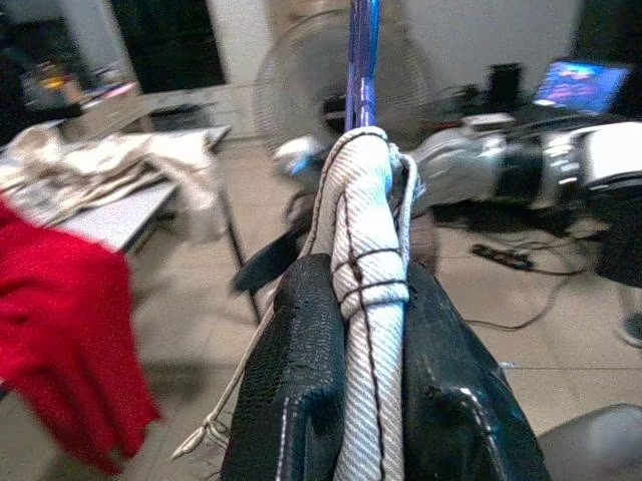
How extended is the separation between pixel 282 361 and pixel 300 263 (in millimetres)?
27

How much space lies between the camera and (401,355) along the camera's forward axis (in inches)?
2.51

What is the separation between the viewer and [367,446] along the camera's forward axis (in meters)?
0.058

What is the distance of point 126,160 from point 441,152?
712 mm

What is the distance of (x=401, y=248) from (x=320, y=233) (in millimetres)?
21

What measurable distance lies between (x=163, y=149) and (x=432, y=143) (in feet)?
2.190

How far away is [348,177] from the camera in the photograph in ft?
0.265

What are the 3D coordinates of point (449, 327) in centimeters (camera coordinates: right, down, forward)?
(1.9, 1.4, 6.4)

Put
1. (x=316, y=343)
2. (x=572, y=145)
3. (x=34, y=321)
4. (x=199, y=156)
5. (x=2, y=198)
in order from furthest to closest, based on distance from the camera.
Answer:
(x=199, y=156), (x=2, y=198), (x=34, y=321), (x=572, y=145), (x=316, y=343)

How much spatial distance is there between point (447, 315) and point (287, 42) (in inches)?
42.31

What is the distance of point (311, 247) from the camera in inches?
3.84

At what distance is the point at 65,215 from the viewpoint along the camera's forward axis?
2.454 ft

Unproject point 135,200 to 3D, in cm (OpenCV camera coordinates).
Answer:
(-36.1, -7.2, 77.4)

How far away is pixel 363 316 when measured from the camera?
0.215ft

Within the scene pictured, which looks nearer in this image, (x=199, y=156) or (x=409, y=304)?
(x=409, y=304)

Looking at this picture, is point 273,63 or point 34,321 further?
point 273,63

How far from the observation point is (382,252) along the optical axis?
0.231 feet

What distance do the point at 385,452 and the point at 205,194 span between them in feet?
2.745

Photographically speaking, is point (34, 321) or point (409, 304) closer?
point (409, 304)

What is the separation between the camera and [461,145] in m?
0.293

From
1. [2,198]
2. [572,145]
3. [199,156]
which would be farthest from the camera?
[199,156]

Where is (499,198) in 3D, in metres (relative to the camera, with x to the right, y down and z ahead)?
(0.134, -0.031, 0.316)

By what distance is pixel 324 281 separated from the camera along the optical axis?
74mm
